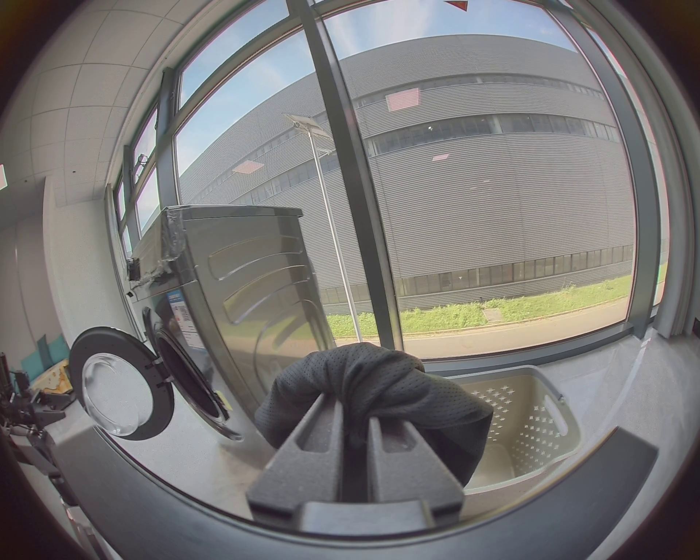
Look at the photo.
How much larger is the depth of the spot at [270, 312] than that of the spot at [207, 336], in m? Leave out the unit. 0.143
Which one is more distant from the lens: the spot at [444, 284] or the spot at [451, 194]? spot at [444, 284]
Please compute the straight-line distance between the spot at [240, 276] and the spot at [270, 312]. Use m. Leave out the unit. 0.108
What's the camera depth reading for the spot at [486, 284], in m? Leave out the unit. 0.666
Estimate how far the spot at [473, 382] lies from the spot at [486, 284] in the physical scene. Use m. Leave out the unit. 0.447
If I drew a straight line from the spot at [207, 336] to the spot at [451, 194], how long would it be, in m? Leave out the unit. 0.779
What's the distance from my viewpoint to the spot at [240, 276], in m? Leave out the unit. 0.335
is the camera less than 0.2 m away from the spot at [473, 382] No.
